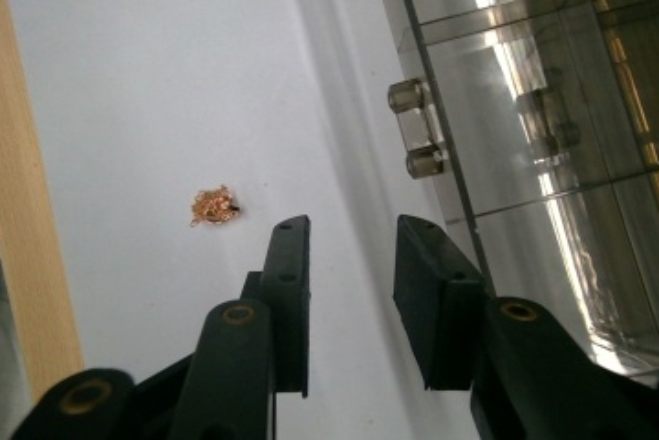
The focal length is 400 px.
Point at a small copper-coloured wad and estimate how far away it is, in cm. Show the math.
Pixel: (213, 208)
Edge pixels: (193, 207), (233, 203)
Size in pixels = sqrt((233 - 193)**2 + (207 - 203)**2) = 40 px
True size ~ 1.9 cm
Depth = focal length * true size / size in pixels = 400 * 1.9 / 40 = 19.0 cm
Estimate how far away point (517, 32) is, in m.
0.193
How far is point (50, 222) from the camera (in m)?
0.204
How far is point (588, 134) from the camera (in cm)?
16.4
